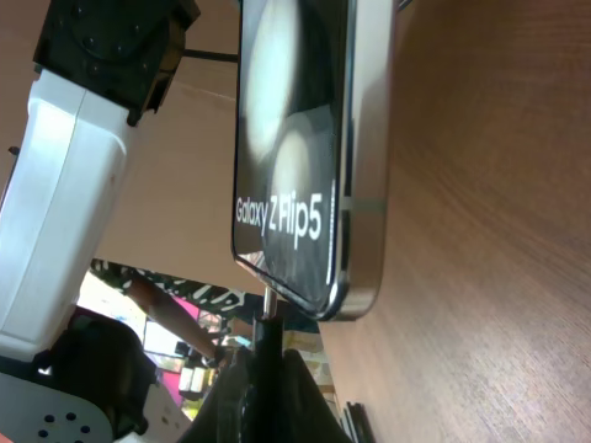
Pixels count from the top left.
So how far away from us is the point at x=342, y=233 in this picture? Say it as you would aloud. Six centimetres.
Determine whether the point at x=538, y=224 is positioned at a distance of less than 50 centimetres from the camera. Yes.
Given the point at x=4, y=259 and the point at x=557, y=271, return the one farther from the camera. The point at x=557, y=271.
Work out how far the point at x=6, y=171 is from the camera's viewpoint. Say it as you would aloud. Seventy-one centimetres.
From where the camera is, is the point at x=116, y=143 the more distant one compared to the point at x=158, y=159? No.
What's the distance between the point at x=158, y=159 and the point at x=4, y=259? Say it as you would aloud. Fifty-four centimetres.
